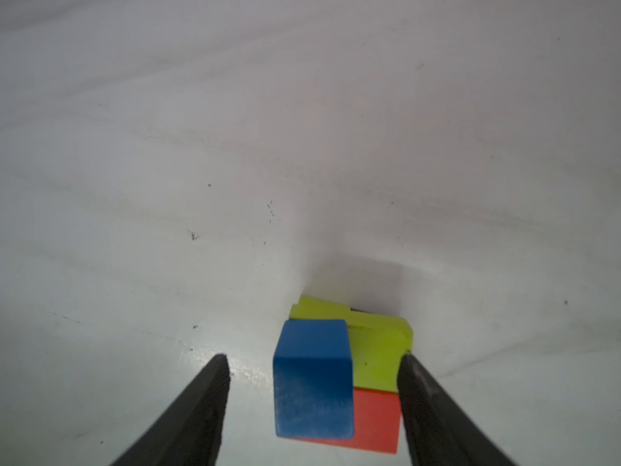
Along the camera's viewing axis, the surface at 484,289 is 0.149 m out.
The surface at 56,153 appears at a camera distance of 0.157 m.
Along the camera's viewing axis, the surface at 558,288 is 0.147 m out.
